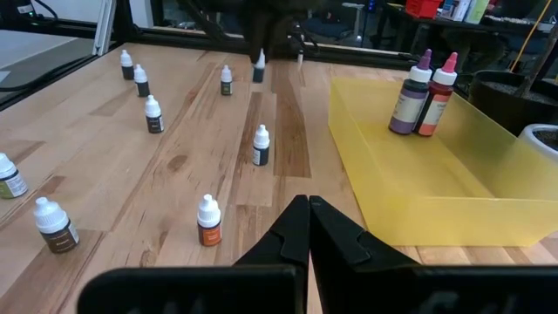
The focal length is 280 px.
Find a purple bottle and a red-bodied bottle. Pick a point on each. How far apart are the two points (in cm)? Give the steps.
Purple bottle: pixel (413, 94), depth ≈ 39.9 cm
Red-bodied bottle: pixel (440, 86), depth ≈ 39.4 cm
Gap across the image ≈ 3.7 cm
Depth gap = 39.9 - 39.4 = 0.5 cm
Straight-line distance = √(gap across the image² + depth gap²) = √(3.7² + 0.5²) = 3.7 cm
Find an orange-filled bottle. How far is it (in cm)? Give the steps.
Pixel: (207, 212)
Edges: (198, 220), (220, 219)
Size in the image = √((220 - 198)² + (220 - 219)²) = 22 px
Real size ≈ 1.7 cm
Distance from the camera = focal length · real size / size in the image = 280 · 1.7 / 22 = 21.6 cm
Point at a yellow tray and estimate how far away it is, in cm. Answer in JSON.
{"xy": [456, 187], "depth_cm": 33.5}
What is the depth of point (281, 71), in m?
0.619
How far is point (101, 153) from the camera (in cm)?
32.8
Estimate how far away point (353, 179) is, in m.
0.310
